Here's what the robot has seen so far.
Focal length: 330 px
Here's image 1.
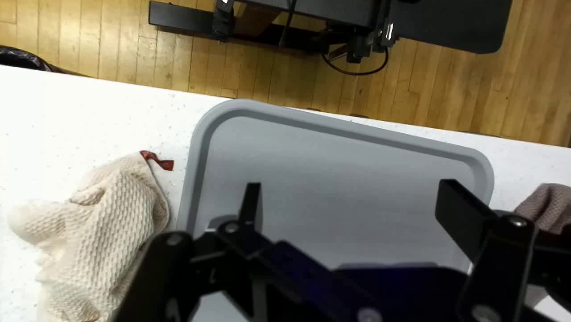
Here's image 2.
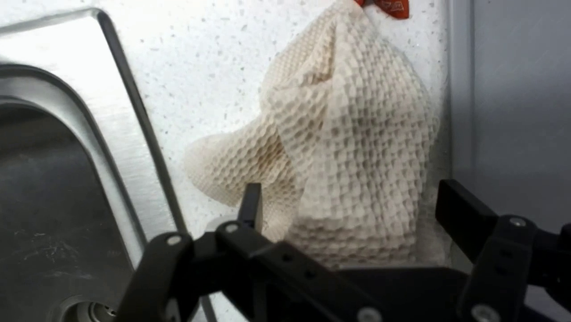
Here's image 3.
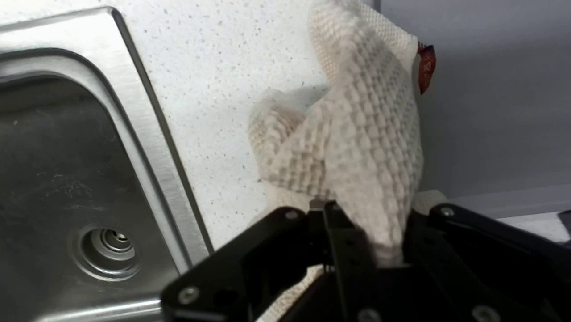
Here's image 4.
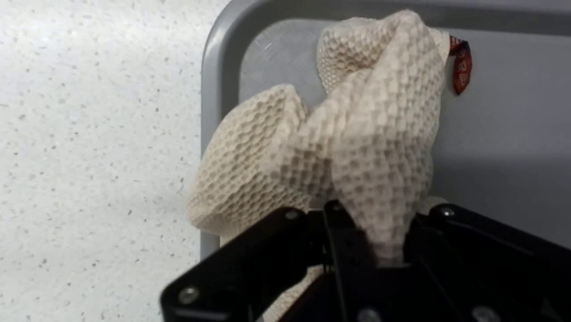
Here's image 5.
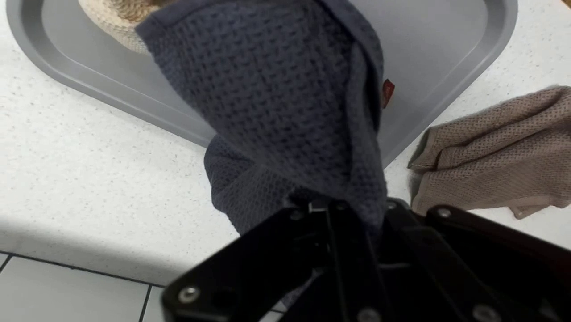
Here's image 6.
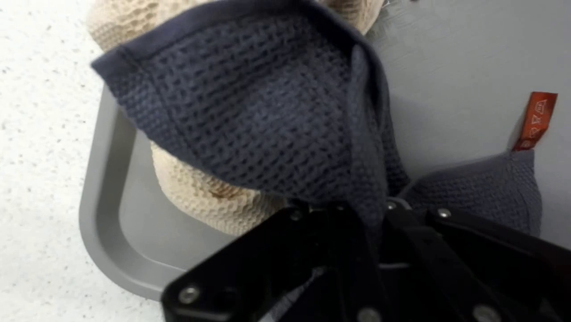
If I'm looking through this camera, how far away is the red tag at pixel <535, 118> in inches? 8.4
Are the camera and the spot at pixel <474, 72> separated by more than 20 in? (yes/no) No
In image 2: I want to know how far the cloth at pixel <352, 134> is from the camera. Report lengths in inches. 5.1
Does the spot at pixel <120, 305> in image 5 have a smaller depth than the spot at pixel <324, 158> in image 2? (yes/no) No
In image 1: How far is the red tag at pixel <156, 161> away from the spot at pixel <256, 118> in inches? 4.8
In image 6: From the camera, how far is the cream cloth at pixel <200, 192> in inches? 7.4
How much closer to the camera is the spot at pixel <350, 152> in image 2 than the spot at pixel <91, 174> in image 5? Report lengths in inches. 11.0
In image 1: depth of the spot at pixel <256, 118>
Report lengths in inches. 14.9
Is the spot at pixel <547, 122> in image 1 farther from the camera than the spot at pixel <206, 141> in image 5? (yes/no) Yes
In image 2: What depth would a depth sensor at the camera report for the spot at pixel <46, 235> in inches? 15.0
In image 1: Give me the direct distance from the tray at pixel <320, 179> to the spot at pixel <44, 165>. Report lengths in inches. 12.0
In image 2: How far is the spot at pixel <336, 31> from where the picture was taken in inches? 5.8
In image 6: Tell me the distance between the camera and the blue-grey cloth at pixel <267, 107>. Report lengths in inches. 4.9
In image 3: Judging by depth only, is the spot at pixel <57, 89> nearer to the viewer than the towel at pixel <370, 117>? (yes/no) No
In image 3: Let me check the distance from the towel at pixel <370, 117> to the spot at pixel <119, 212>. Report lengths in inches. 18.9
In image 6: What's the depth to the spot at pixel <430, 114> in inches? 8.5
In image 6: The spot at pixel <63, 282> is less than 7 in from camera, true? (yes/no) No
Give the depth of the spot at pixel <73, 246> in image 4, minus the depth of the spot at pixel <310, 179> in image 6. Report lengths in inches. 3.5
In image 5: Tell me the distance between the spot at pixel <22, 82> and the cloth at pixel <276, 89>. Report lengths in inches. 13.4
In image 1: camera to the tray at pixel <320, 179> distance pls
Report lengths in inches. 16.2
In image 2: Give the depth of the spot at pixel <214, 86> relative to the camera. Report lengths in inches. 8.1
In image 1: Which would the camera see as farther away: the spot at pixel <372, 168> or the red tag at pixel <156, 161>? spot at pixel <372, 168>
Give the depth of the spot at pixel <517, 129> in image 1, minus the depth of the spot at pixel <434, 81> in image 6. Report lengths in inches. 51.7
